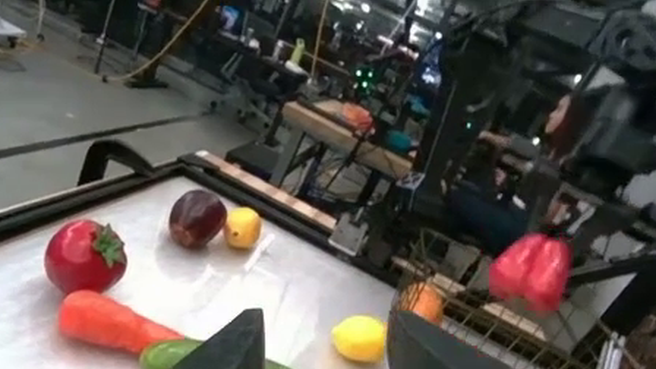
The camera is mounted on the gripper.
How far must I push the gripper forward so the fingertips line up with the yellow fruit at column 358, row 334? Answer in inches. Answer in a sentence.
For the fingertips to be even with the yellow fruit at column 358, row 334, the arm must advance 14.6 in.

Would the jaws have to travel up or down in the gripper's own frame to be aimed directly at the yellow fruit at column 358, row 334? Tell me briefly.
It's down in the gripper's frame.

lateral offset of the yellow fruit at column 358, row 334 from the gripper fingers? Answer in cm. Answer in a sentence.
With respect to the gripper tips, the lateral displacement of the yellow fruit at column 358, row 334 is 7.2 cm to the right.

